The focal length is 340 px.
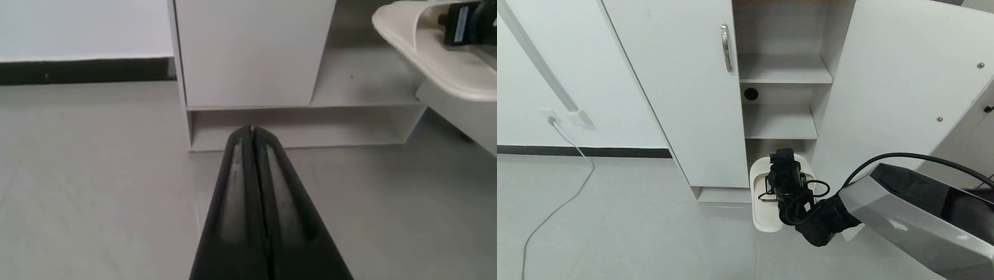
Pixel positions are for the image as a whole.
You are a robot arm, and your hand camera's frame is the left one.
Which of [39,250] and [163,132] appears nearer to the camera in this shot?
[39,250]

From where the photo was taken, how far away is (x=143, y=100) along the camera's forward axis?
79.7cm

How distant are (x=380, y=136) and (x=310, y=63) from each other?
303mm

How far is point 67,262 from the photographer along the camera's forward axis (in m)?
0.544

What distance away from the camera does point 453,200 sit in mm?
693

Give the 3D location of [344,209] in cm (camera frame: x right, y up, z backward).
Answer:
(17.9, -13.2, -65.9)

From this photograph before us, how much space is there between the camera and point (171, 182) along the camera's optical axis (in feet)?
2.180

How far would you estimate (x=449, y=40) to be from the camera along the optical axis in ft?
1.224

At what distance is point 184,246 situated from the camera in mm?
582

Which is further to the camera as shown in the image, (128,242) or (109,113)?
(109,113)

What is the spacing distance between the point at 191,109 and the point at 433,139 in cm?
55.0

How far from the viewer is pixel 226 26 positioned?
19.57 inches

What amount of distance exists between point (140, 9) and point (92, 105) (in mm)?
244

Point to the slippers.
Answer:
(424,32)

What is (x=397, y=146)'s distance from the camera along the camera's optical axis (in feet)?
2.545

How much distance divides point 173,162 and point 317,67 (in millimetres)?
336

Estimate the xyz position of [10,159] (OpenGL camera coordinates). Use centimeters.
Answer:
(-49.1, -3.8, -66.5)

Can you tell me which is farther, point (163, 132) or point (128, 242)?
point (163, 132)
